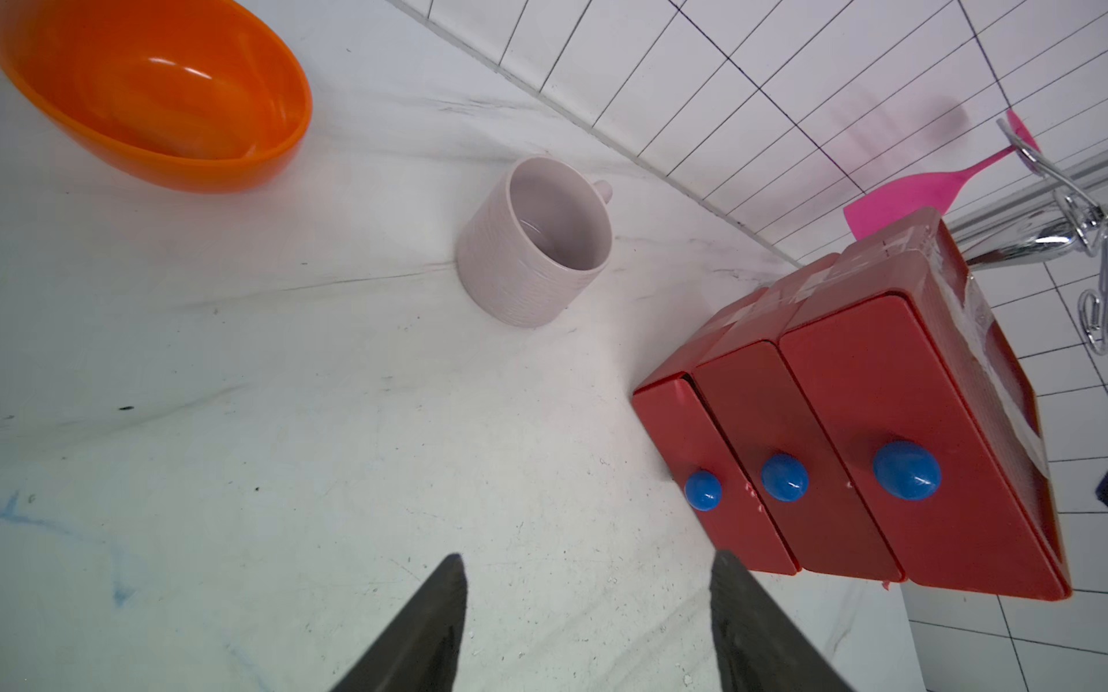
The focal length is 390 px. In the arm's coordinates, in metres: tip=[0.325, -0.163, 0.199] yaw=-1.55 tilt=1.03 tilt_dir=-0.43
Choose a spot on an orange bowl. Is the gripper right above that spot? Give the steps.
Orange bowl: at (175, 85)
Spot straight below the gripper: (392, 543)
Error right in the picture ~ -0.165 m
Error up in the picture ~ 0.234 m
Picture right, in the arm's axes = (cos(yaw), sin(yaw)) = (cos(-1.55), sin(-1.55)) = (0.021, -1.000)
Picture up, in the arm's axes = (-sin(yaw), cos(yaw)) = (1.000, 0.021)
Move = error right * picture right + error up * picture up = -0.165 * (0.021, -1.000) + 0.234 * (1.000, 0.021) = (0.231, 0.170) m
New position = tip + move = (0.325, -0.163) + (0.231, 0.170) = (0.556, 0.007) m
Distance to move = sqrt(0.231**2 + 0.170**2) = 0.287 m
Lined up (within 0.02 m)? 0.287 >= 0.02, so no
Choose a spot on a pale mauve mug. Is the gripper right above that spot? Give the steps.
Pale mauve mug: at (528, 267)
Spot straight below the gripper: (392, 543)
Error right in the picture ~ 0.041 m
Error up in the picture ~ 0.156 m
Picture right, in the arm's axes = (cos(yaw), sin(yaw)) = (cos(-1.55), sin(-1.55)) = (0.021, -1.000)
Picture up, in the arm's axes = (-sin(yaw), cos(yaw)) = (1.000, 0.021)
Move = error right * picture right + error up * picture up = 0.041 * (0.021, -1.000) + 0.156 * (1.000, 0.021) = (0.157, -0.038) m
New position = tip + move = (0.325, -0.163) + (0.157, -0.038) = (0.482, -0.201) m
Distance to move = sqrt(0.157**2 + (-0.038)**2) = 0.162 m
Lined up (within 0.02 m)? 0.162 >= 0.02, so no
